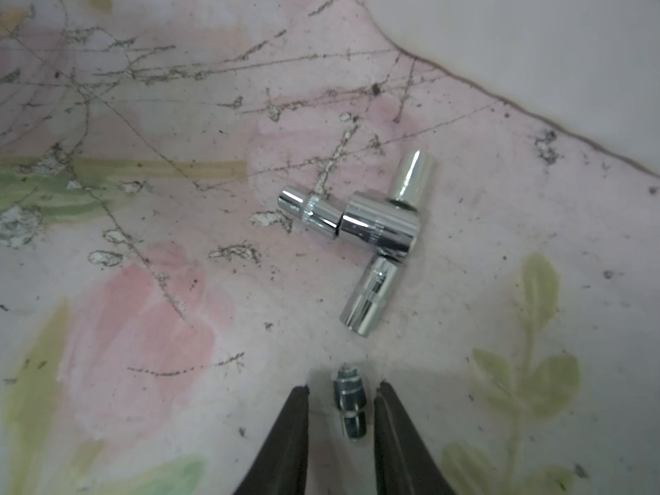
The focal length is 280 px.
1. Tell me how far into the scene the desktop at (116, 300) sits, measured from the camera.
Roughly 12 cm from the viewpoint.
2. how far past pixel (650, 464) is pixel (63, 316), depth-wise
Pixel (63, 316) is farther by 3 cm.
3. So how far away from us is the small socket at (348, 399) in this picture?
9 cm from the camera.
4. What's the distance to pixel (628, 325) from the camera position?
About 9 cm.
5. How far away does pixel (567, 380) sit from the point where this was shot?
About 9 cm from the camera.
